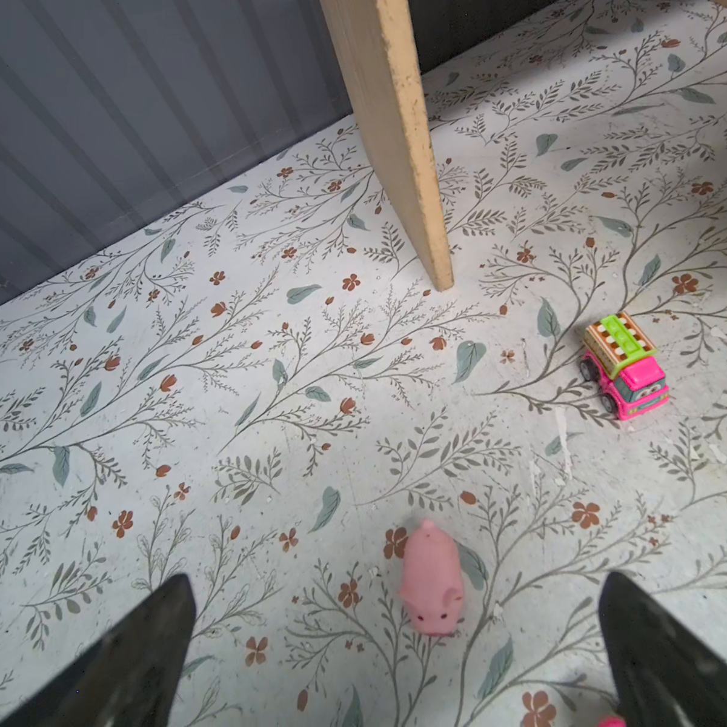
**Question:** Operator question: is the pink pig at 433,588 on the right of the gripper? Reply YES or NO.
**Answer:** YES

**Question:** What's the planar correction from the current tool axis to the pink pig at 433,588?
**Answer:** right 0.020 m, then down 0.090 m

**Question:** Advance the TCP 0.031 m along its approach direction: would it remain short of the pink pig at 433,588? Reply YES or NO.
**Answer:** YES

